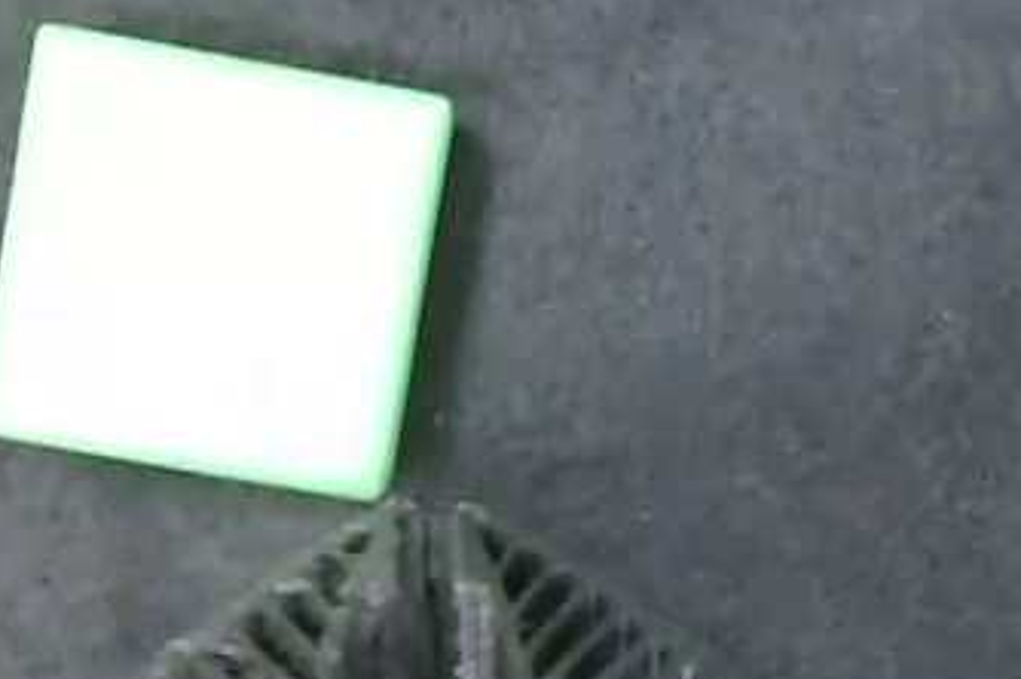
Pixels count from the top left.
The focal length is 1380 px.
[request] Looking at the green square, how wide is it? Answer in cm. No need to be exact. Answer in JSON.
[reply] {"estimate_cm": 4}
